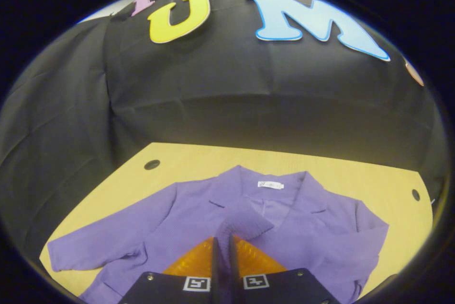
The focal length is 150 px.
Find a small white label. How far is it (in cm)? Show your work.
Position in the image: (271, 184)
Edges: (257, 183), (284, 186)
Size in pixels = sqrt((284 - 257)^2 + (186 - 183)^2) = 27 px
Real size ≈ 5.5 cm
Depth = focal length * real size / size in pixels = 150 * 5.5 / 27 = 30.6 cm
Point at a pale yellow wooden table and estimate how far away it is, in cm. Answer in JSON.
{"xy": [343, 176], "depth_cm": 28.7}
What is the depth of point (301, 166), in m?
0.346
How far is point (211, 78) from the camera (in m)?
0.350
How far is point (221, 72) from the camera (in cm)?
32.8
